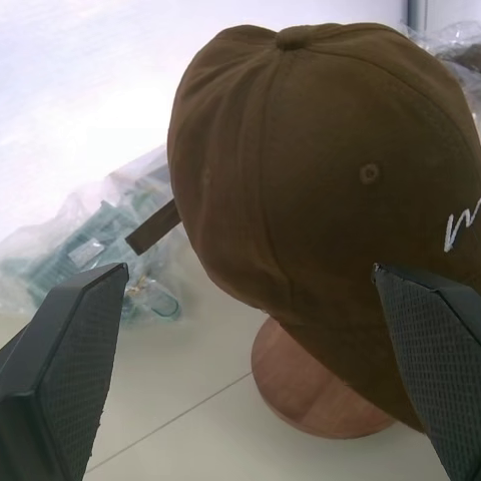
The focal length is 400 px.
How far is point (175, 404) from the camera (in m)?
0.345
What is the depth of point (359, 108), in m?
0.131
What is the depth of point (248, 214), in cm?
14.9
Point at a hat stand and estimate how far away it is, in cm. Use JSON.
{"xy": [315, 386], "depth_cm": 31.9}
